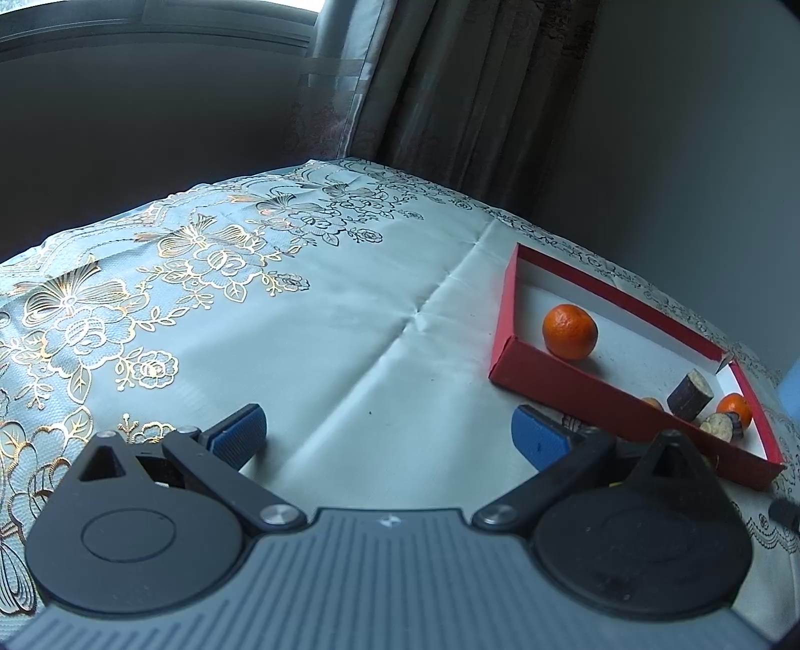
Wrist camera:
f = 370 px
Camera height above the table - 138 mm.
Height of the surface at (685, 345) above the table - 18 mm.
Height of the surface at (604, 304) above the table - 16 mm.
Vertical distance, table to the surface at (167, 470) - 44 mm.
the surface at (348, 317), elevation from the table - 0 mm.
